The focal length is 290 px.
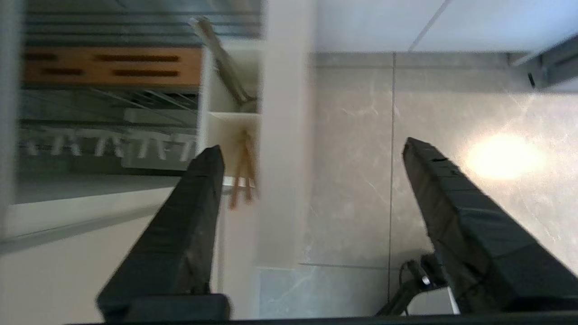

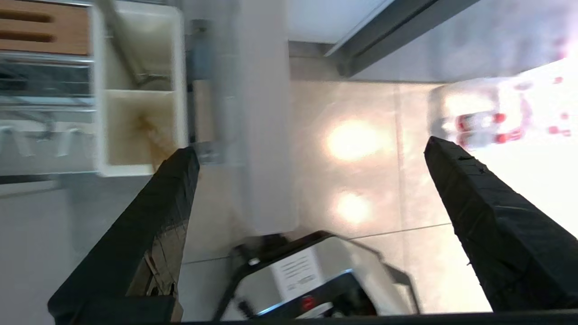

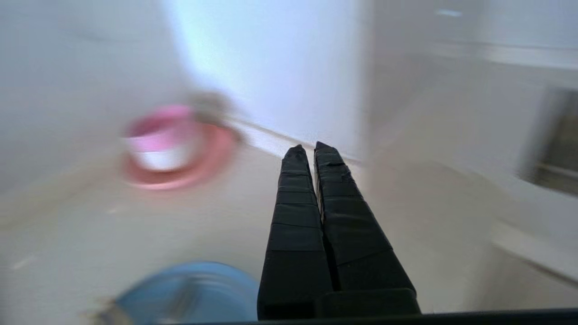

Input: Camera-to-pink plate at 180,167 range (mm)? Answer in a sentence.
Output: I'd estimate 523 millimetres.
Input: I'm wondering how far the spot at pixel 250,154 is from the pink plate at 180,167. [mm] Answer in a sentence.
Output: It comes to 127 millimetres.
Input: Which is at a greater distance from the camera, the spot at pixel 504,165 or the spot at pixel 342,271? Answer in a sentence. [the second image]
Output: It would be the spot at pixel 504,165.
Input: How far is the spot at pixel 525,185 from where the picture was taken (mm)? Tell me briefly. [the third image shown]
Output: Maybe 442 millimetres.
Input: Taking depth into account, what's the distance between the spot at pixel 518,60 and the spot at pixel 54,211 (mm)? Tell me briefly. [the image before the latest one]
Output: About 1231 millimetres apart.
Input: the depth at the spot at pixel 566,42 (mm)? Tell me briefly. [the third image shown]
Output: Depth: 700 millimetres.
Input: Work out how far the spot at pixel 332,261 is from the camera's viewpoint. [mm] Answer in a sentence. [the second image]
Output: It's roughly 670 millimetres from the lens.
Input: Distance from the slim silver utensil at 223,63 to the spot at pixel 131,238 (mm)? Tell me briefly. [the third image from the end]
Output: Straight line: 206 millimetres.
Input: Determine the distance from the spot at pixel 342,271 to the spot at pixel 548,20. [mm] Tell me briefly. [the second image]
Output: approx 683 millimetres
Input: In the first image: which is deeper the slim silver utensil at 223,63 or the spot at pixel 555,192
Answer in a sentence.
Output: The spot at pixel 555,192 sits farther back.
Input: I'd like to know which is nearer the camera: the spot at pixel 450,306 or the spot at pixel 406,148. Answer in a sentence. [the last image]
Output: It looks like the spot at pixel 450,306 is nearer.
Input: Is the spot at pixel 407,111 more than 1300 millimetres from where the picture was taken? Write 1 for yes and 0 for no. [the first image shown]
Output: 0
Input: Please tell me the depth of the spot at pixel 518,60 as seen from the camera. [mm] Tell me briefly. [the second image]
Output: Estimated at 820 millimetres.
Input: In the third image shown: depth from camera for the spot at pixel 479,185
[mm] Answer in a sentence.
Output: I'd estimate 448 millimetres.
